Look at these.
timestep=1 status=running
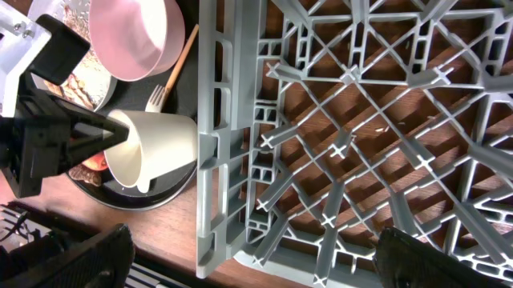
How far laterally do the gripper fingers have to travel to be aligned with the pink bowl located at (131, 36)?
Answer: 16.3 centimetres to the left
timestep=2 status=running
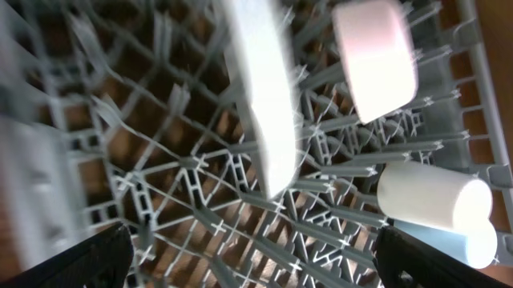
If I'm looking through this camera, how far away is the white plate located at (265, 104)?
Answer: ~13.7 centimetres
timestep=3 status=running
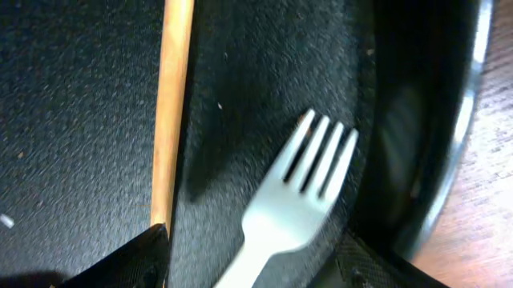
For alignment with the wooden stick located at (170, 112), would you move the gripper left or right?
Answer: Left
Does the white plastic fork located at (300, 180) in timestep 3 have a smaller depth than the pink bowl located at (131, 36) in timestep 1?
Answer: Yes
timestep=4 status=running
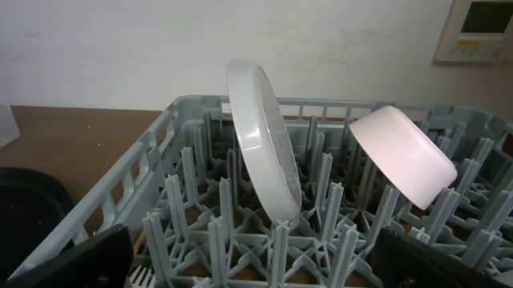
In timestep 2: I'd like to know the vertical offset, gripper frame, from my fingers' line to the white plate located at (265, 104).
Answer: 3.3 centimetres up
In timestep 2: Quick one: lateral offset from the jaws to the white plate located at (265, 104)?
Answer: 0.5 centimetres to the right
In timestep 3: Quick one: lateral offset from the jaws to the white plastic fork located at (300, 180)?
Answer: 1.6 centimetres to the right
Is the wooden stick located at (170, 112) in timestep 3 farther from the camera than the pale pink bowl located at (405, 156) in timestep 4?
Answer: No
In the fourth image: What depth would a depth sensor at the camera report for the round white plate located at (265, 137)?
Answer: ~20.6 centimetres
